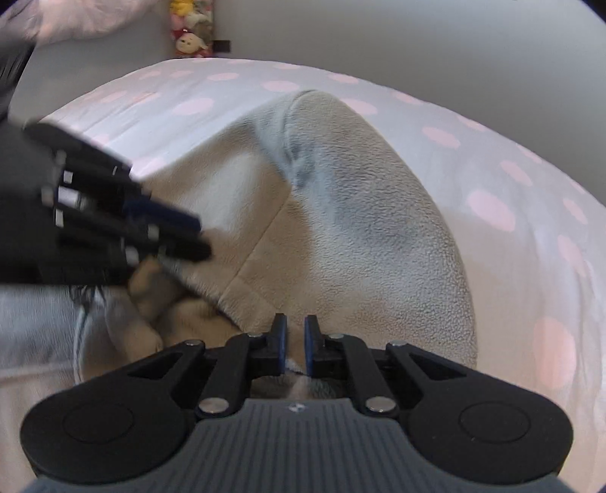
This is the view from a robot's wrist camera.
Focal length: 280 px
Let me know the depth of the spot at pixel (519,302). Approximately 20.8 cm.
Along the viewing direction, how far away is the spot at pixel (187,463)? Approximately 3.8 cm.
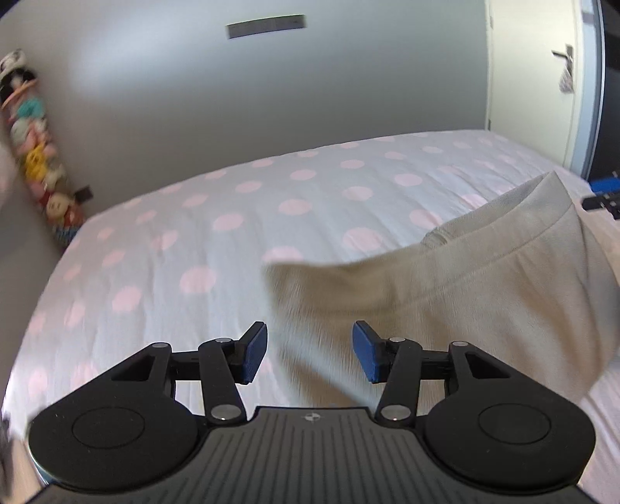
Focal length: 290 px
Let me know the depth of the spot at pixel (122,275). Approximately 48.4 cm.
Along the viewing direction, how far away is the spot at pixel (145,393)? Approximately 6.2 cm.
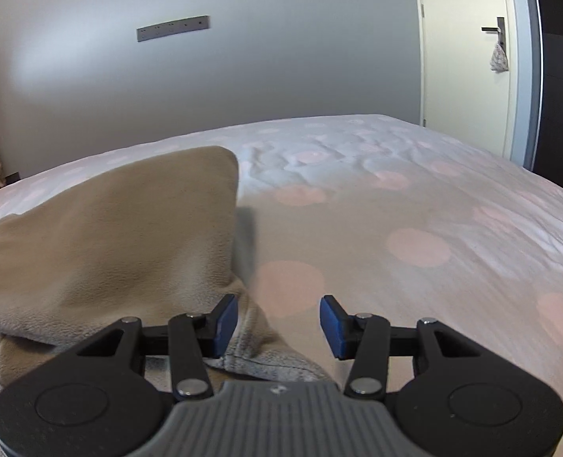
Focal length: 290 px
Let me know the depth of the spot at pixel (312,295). Approximately 23.7 cm.
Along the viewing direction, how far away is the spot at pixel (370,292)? Approximately 23.4 cm.
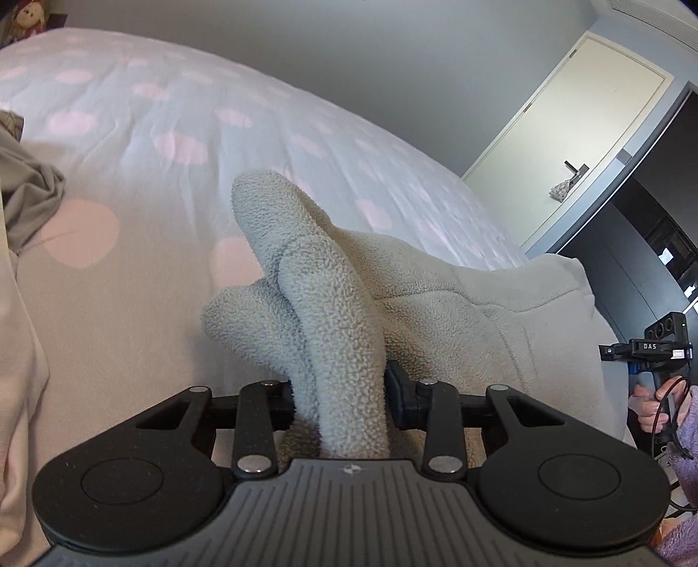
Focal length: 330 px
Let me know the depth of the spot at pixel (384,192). Approximately 57.6 cm.
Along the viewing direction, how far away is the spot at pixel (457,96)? Approximately 176.3 cm.
